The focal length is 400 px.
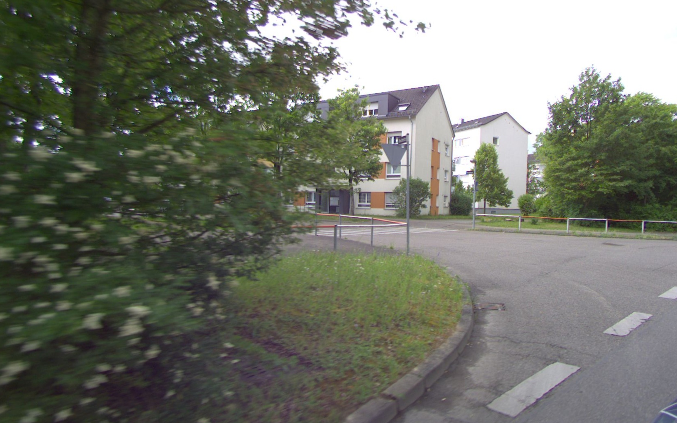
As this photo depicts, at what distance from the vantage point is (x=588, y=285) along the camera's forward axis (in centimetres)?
785

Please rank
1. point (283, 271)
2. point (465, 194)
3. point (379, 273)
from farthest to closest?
point (465, 194), point (379, 273), point (283, 271)

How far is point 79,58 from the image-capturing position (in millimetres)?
2691

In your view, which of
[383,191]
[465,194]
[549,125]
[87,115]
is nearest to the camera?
[87,115]

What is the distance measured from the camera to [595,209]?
2816 centimetres

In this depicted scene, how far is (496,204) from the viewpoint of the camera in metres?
51.5

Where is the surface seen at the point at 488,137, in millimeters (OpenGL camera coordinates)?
(22626, 10693, -60054)

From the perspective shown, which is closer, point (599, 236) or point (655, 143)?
point (599, 236)

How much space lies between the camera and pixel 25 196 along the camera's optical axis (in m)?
1.82

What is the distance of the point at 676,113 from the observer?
3139 cm

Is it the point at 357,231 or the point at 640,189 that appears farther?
the point at 640,189

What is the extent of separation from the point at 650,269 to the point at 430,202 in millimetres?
30008

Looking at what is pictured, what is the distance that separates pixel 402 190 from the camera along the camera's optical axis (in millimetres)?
34457

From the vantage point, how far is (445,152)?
1699 inches

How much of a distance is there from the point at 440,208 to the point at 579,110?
1699cm

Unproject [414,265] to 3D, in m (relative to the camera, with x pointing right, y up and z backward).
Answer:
(1.62, -1.10, -8.48)

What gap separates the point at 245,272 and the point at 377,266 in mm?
2377

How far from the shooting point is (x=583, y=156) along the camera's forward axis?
2900 cm

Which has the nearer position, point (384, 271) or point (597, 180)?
point (384, 271)

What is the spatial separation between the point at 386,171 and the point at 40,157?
3673cm

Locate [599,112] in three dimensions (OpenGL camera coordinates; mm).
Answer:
(17633, 6374, -26768)

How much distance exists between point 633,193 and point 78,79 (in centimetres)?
3955

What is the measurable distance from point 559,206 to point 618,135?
11317 mm
